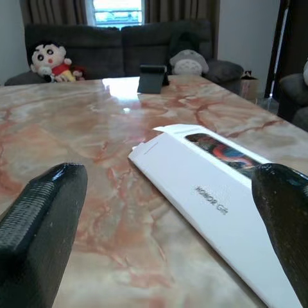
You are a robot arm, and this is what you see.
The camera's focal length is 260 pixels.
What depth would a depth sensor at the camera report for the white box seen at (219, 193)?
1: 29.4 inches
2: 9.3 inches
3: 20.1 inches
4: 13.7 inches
2
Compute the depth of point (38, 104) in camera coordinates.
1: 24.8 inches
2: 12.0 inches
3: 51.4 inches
1
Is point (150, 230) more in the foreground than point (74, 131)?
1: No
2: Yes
2
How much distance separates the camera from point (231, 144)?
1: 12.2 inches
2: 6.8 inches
1
